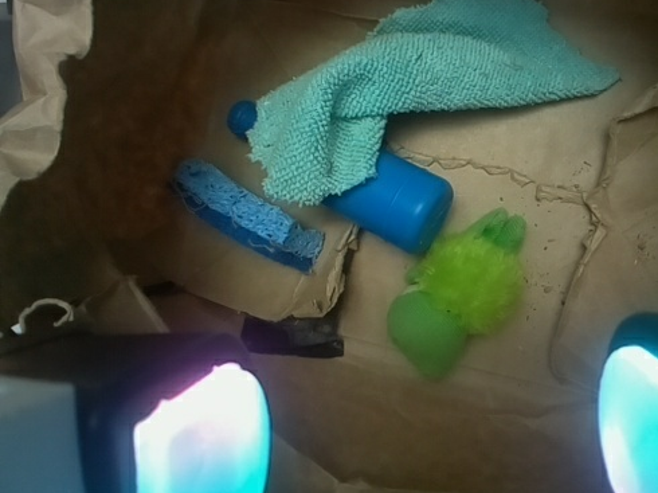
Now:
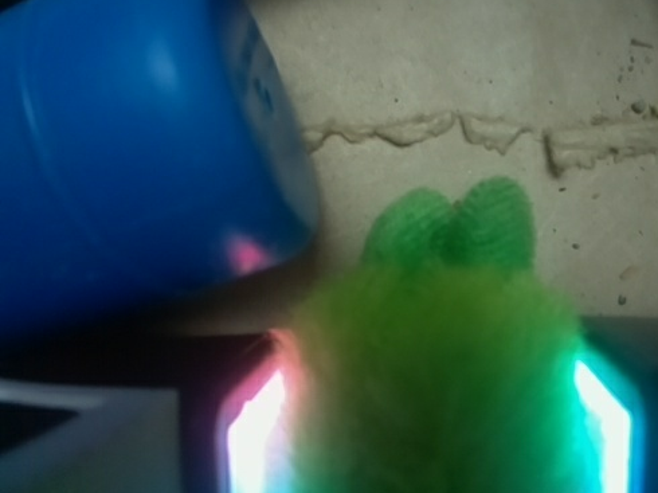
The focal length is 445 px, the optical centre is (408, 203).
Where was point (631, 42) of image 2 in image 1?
[584, 162]
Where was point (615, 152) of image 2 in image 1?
[561, 199]
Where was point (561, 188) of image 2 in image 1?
[538, 204]
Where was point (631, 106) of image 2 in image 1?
[574, 185]
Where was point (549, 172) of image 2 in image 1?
[535, 198]
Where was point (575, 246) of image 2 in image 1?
[535, 225]
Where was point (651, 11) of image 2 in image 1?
[597, 152]
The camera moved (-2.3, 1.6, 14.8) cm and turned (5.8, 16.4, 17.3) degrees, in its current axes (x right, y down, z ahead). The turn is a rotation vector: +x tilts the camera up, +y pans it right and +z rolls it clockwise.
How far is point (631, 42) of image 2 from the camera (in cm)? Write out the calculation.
Match in image 1: (584, 162)
Lens distortion: too large to triangulate
Estimated depth ≈ 7.6 cm
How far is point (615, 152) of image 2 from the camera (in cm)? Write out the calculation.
Match in image 1: (561, 199)
Lens distortion: small
Corrected for the turn = (561, 199) rotated by (-5.8, -16.4, -17.3) degrees = (429, 218)
Shift in x = 429 − 615 = -186 px
Pixels from centre = 429 − 408 = 21 px
Depth = (focal length × move right − pixels from centre × move ahead) ÷ shift = (445 × (-2.3) − 21 × 14.8) ÷ (-186) = (-1023.5 − 310.8) ÷ (-186) = -1334.3 ÷ (-186) = 7.2 cm
